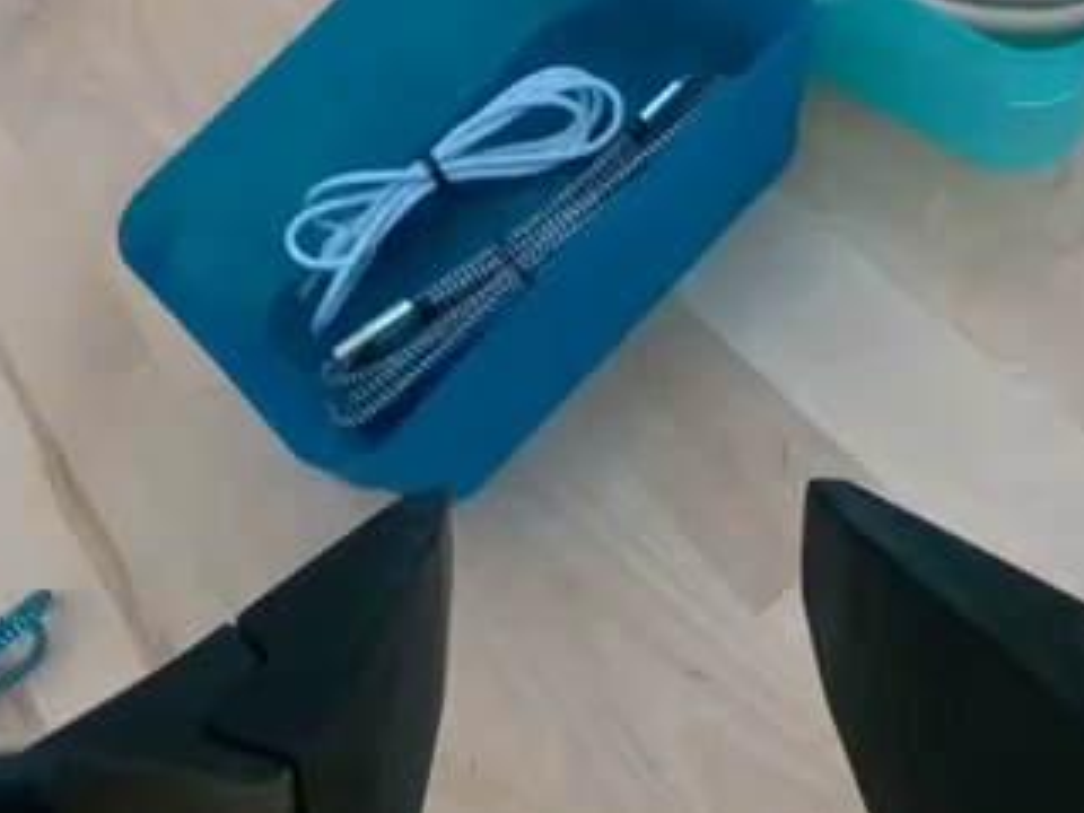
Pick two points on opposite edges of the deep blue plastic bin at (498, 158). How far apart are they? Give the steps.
Physical size ≈ 13.6 cm
Edges: (341, 0), (649, 309)
Size in pixels = √((649 − 341)² + (309 − 0)²) = 436 px
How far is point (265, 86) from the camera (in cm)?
33.9
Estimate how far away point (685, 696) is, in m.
0.289
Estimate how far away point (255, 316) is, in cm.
37.5
